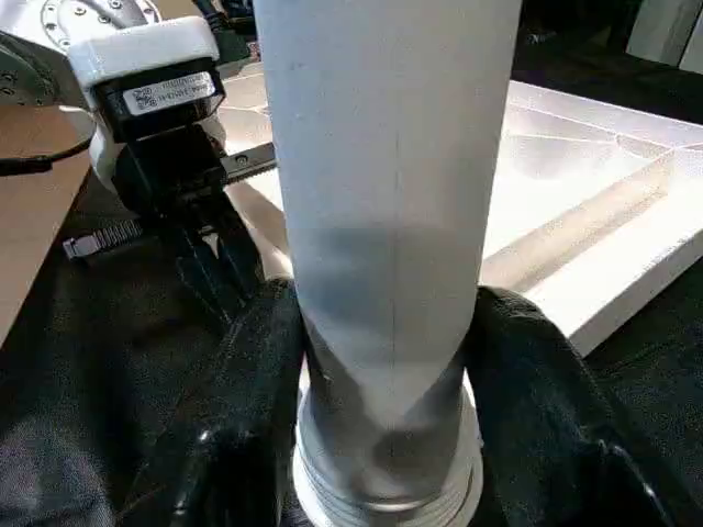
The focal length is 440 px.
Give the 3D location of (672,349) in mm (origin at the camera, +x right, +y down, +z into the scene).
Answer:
(162, 42, 218)

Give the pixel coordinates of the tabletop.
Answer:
(593,208)

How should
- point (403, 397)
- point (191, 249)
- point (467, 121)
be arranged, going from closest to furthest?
1. point (467, 121)
2. point (403, 397)
3. point (191, 249)

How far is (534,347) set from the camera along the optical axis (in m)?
0.064

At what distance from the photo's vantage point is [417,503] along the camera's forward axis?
8.4cm

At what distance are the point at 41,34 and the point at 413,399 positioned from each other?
247 mm

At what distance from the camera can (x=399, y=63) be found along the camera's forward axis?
0.046 m

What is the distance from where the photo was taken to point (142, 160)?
0.191 meters

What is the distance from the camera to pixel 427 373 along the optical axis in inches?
2.78

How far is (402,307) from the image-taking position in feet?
0.207

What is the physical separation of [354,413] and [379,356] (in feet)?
0.049

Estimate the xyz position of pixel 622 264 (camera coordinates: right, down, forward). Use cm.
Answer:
(16.0, -0.2, 25.6)

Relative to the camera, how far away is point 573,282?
0.808 ft

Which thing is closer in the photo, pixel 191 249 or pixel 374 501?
pixel 374 501

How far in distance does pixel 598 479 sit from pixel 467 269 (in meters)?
0.031

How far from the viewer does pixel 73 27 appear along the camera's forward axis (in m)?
0.206

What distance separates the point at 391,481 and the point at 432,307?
39mm

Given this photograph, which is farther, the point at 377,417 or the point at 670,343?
the point at 670,343
